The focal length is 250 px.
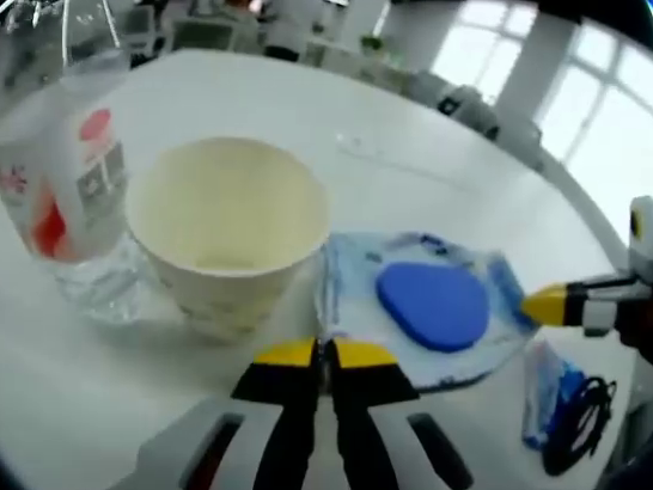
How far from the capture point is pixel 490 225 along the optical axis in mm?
314

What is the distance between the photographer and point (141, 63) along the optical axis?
1.535m

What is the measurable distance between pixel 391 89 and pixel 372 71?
311 millimetres

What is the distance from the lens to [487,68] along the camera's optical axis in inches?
87.67

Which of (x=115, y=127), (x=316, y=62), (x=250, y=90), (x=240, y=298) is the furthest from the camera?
(x=316, y=62)

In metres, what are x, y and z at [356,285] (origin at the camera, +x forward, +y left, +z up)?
(0.163, -0.020, -0.026)

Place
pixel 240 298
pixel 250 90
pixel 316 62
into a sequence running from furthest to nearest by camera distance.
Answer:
pixel 316 62
pixel 250 90
pixel 240 298

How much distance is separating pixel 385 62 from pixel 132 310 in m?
3.250

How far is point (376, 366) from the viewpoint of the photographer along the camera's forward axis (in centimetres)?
8.6

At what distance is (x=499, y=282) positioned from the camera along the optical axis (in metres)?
0.203

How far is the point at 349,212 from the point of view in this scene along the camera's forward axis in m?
0.222

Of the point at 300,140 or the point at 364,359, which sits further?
the point at 300,140

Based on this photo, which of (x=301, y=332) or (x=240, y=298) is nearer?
(x=240, y=298)

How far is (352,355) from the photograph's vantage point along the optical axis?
94 mm

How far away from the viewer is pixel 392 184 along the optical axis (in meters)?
0.284

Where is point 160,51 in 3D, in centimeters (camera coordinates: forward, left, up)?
(154.3, 162.1, 187.2)

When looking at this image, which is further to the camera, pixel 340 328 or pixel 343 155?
pixel 343 155

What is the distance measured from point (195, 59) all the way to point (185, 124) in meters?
0.455

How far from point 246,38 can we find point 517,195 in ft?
5.060

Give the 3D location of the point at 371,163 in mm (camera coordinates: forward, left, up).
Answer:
(305, -57, 102)

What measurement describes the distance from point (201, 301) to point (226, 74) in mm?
531

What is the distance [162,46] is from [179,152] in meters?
2.819

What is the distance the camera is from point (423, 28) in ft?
10.538
